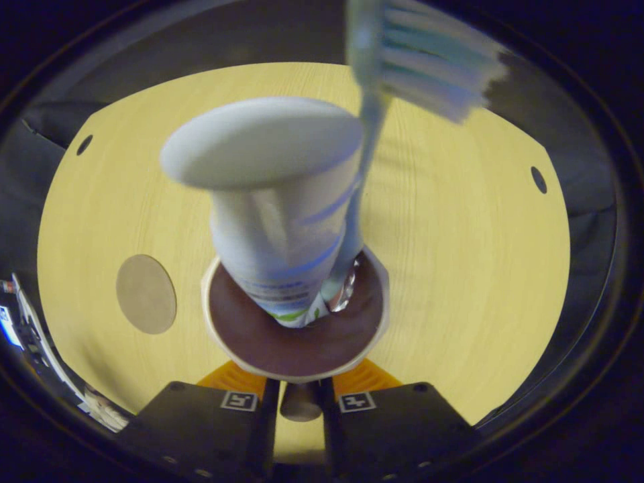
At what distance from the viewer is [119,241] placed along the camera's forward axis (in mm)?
163

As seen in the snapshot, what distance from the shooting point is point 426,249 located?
0.609ft

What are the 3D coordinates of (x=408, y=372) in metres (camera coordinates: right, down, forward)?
(0.093, 0.149, 0.169)

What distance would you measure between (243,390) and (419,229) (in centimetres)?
19.3

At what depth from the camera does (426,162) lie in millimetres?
198

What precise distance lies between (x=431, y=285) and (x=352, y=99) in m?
0.247

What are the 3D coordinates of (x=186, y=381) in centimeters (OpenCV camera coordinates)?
(-14.1, 17.2, 15.0)

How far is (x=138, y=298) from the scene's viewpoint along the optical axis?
15.8 centimetres

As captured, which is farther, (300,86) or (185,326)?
(300,86)

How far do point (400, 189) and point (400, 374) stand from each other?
0.207 m

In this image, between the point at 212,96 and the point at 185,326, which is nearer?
the point at 185,326

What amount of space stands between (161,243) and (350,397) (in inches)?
8.26

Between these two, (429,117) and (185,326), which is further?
(429,117)

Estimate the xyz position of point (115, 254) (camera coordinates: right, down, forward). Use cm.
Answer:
(-23.3, 1.5, 16.1)

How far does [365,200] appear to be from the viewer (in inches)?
7.39

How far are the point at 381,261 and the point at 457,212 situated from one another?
10.7 centimetres

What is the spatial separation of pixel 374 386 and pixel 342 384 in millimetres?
15

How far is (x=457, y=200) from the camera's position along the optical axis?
7.66 inches

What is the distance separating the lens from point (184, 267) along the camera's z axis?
0.167 m

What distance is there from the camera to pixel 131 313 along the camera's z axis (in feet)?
0.507

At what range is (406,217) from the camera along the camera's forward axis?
18.8 centimetres
